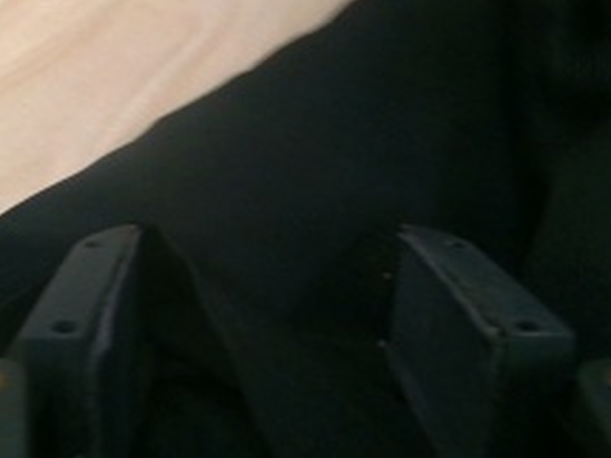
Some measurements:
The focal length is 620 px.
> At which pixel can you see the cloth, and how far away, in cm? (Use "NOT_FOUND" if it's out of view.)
345,137, 16.8 centimeters
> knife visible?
No
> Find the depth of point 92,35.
20.4 centimeters
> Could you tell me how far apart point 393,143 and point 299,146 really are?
2.6 centimeters
